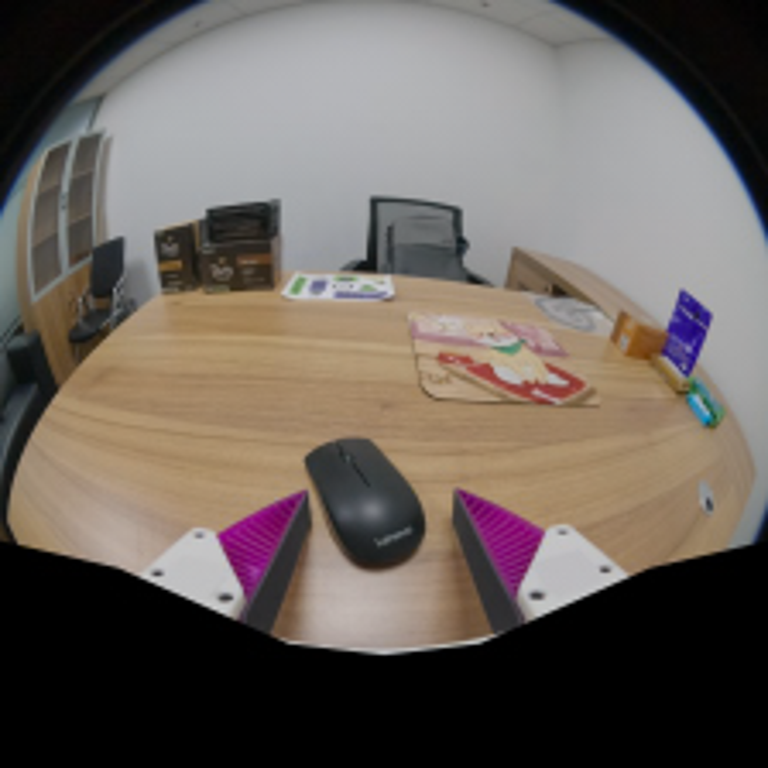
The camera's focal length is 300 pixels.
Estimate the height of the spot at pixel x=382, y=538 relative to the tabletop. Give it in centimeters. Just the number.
2.8
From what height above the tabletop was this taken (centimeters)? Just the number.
19.8
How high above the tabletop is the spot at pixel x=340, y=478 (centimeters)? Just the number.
2.7
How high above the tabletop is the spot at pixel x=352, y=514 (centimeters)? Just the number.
3.0
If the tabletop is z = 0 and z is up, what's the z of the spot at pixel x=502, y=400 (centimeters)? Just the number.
0.0
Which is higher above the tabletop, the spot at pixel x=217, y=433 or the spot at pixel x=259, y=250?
spot at pixel x=259, y=250
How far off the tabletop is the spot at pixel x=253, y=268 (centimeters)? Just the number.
4.3
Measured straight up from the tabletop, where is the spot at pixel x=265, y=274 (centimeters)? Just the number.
2.9
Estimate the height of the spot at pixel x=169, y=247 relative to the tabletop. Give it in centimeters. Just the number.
10.4
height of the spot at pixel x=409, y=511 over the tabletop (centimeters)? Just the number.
3.1
